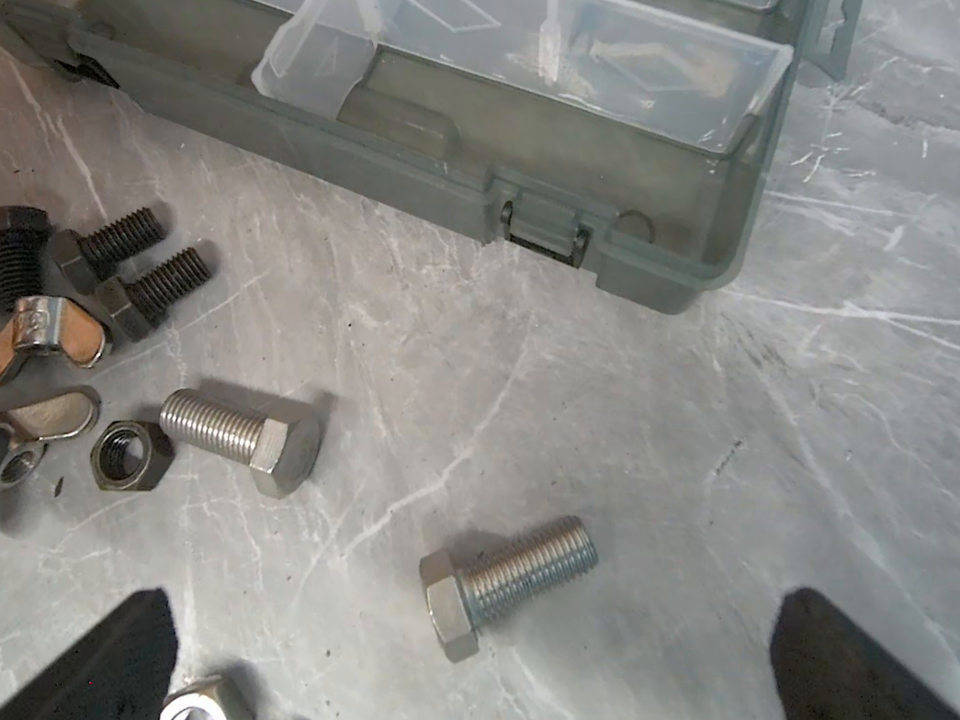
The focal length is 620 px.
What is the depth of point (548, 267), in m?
0.221
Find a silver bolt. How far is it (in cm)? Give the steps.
Position in the image: (511, 573)
Edge pixels: (429, 613), (595, 548)
Size in the image = sqrt((595 - 429)^2 + (613 - 548)^2) = 178 px
Actual size ≈ 5.0 cm
Distance = focal length * actual size / size in the image = 620 * 5.0 / 178 = 17.4 cm
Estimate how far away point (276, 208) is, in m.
0.238
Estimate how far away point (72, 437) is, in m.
0.214
